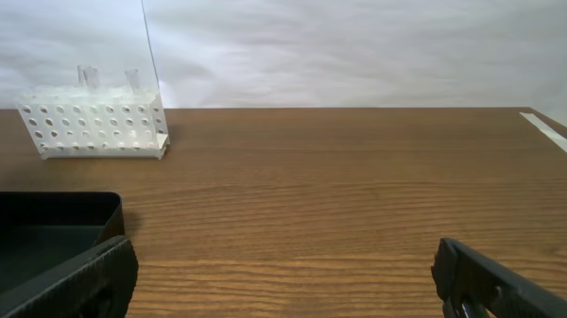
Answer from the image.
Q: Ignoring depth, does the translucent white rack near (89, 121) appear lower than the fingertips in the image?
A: no
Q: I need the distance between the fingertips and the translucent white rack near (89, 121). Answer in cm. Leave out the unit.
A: 43.0
